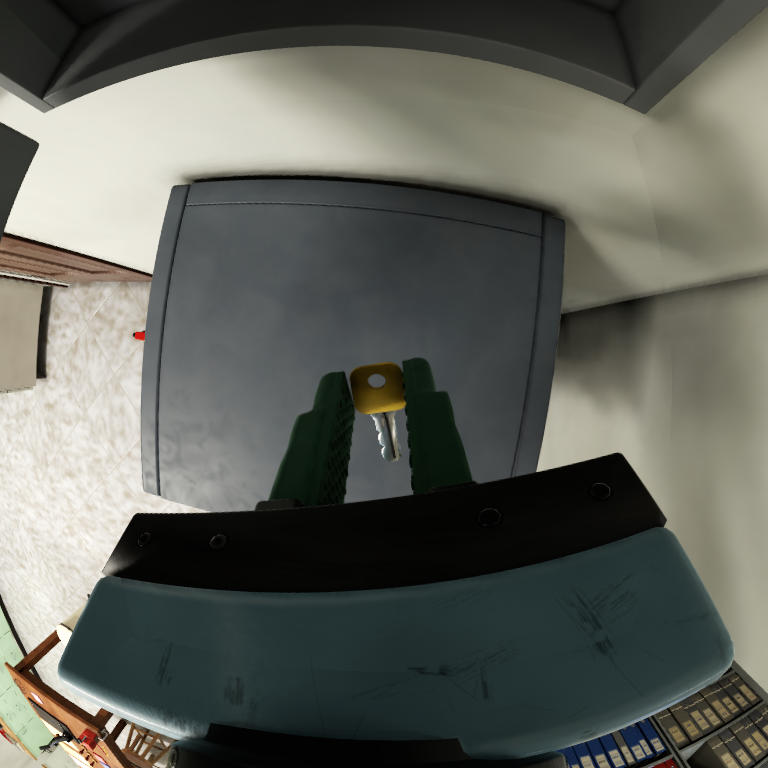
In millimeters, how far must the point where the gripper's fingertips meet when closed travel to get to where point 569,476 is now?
101

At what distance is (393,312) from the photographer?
352mm

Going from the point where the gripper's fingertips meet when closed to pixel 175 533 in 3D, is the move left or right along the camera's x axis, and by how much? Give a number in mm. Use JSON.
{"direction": "left", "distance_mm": 41}

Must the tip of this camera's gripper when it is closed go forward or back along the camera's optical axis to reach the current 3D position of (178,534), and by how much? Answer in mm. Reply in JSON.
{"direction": "back", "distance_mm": 89}

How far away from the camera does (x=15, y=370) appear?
1.206 meters

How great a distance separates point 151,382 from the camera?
363 millimetres

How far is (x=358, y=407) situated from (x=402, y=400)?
19 mm

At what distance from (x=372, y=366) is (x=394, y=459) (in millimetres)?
49

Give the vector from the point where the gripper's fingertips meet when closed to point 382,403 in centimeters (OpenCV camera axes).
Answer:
(0.2, 0.7, 0.2)

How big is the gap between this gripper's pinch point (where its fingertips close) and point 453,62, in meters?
0.204

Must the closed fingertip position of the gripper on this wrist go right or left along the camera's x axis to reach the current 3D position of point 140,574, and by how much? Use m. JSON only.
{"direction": "left", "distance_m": 0.046}

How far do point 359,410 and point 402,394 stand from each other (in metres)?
0.020

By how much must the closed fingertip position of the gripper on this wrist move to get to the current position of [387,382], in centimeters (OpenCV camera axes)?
(0.4, -0.1, -0.3)

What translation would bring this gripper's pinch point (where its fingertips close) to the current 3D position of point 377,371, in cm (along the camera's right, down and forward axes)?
(0.0, -0.6, -0.6)

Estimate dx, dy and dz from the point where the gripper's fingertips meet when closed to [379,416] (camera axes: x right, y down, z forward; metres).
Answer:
(0.001, 0.013, 0.005)

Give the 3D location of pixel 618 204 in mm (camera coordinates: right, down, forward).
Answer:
(240, -184, 290)

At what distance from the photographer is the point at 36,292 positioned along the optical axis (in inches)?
50.42

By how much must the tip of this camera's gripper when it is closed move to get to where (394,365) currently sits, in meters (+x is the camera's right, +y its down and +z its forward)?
(0.007, -0.008, -0.007)

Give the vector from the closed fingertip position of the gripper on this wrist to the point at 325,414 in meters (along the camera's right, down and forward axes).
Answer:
(-0.017, 0.009, -0.032)

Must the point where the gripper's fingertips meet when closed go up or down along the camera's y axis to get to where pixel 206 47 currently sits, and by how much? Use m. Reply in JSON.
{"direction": "up", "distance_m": 0.135}
